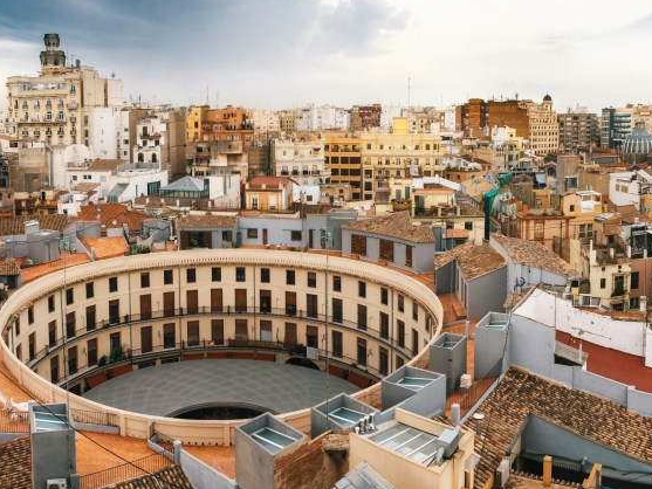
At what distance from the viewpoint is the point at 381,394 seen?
24.3m

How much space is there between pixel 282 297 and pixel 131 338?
351 inches

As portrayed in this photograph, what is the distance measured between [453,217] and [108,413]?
31026 millimetres

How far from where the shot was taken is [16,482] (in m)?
19.2

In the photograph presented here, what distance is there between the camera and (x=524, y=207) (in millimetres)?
49561

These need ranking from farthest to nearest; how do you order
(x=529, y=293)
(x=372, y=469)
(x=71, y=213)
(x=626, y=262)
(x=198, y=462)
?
(x=71, y=213) → (x=626, y=262) → (x=529, y=293) → (x=198, y=462) → (x=372, y=469)

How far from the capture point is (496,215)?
50.6m

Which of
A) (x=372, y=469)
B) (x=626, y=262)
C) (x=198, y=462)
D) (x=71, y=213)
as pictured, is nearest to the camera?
(x=372, y=469)

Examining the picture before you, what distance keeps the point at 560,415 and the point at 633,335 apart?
669 centimetres

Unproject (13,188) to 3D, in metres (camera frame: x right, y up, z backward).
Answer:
(-29.70, 5.27, -73.17)

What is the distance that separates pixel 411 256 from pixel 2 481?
86.9ft

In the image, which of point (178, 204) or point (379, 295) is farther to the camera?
point (178, 204)

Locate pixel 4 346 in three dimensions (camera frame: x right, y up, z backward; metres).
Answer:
(-11.83, -3.77, -28.45)

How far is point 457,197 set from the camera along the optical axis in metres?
54.5

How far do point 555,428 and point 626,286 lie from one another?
71.9 feet

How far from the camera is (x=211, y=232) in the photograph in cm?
4724

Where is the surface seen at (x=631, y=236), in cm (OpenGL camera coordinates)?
(1620, 42, -4236)

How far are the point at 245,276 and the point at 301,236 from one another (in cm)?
432

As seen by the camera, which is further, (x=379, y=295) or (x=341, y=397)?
(x=379, y=295)

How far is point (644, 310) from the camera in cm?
3166

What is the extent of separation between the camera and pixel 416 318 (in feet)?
127

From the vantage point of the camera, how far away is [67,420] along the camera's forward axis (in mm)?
20147

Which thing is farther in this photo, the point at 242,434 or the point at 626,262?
the point at 626,262
